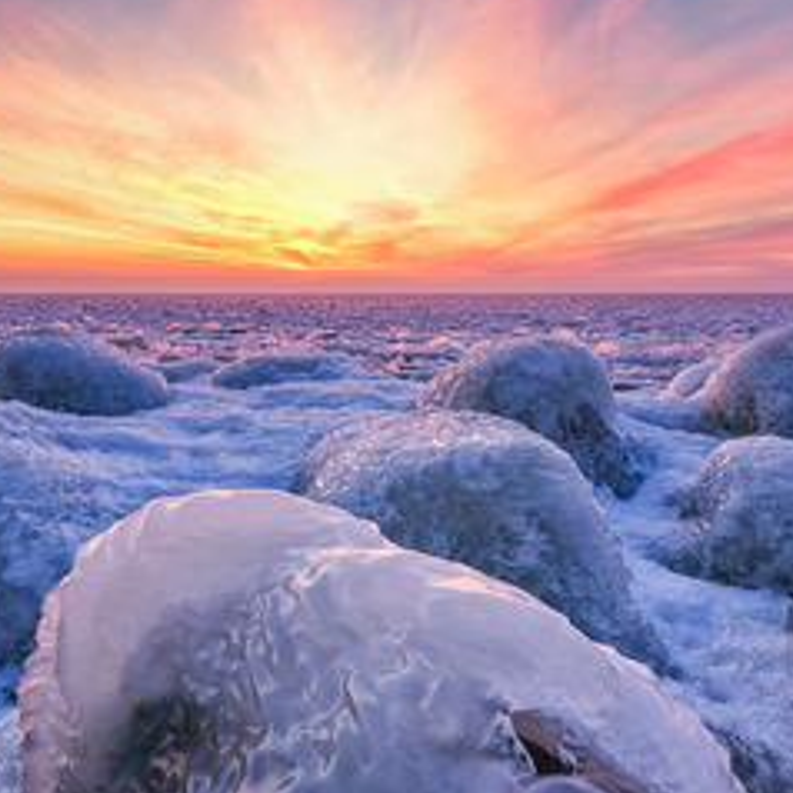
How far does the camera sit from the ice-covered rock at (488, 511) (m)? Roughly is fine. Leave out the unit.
1.2
